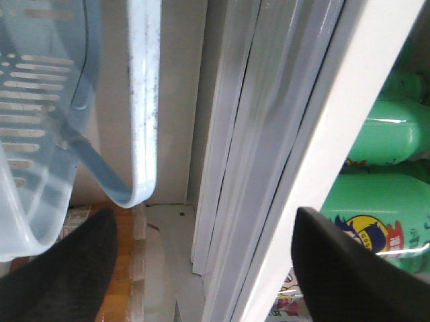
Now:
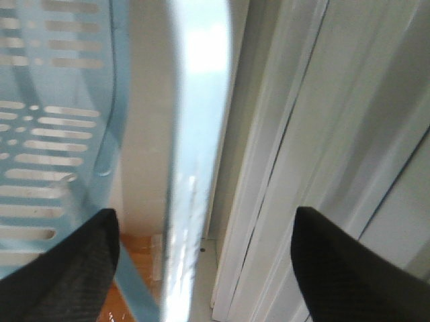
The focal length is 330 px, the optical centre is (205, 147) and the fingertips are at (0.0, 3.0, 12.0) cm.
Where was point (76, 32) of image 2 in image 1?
out of view
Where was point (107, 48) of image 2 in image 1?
[78, 1]
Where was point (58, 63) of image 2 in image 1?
[31, 14]
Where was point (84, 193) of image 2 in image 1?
[63, 119]
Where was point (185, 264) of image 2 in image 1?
[146, 109]
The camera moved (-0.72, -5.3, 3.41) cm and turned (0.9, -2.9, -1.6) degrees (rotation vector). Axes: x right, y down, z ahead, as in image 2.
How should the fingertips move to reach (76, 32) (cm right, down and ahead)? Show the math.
In image 1: out of view, so can't triangulate
Depth ≈ 29.7 cm
Right of the camera = (x - centre x) × depth / focal length = (76 - 205) × 29.7 / 330 = -11.6 cm
Down from the camera = (y - centre y) × depth / focal length = (32 - 147) × 29.7 / 330 = -10.3 cm
Offset = (right, down, depth) - fingertips = (-11.6, -10.3, 29.7) - (0.0, 3.0, 12.0) = (-11.6, -13.3, 17.7) cm
Between the fingers? no
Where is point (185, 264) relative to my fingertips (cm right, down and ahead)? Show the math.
In image 1: (146, 109)
Lens distortion: small
Corrected for the turn = (146, 109) rotated by (-0.9, 2.9, 1.6) degrees = (164, 113)
Parallax in y = 113 - 264 = -151 px
Pixels from centre = 113 - 147 = -34 px
Depth = (focal length × move down - pixels from centre × move ahead) / parallax = (330 × (-5.3) - (-34) × 3.41) / (-151) = (-1749 - (-115.94)) / (-151) = -1633.06 / (-151) = 10.8 cm
Right of the camera = (x - centre x) × depth / focal length = (185 - 205) × 10.8 / 330 = -0.7 cm
Down from the camera = (y - centre y) × depth / focal length = (264 - 147) × 10.8 / 330 = 3.8 cm
Offset = (right, down, depth) - fingertips = (-0.7, 3.8, 10.8) - (0.0, 3.0, 12.0) = (-0.7, 0.8, -1.2) cm
Between the fingers? yes
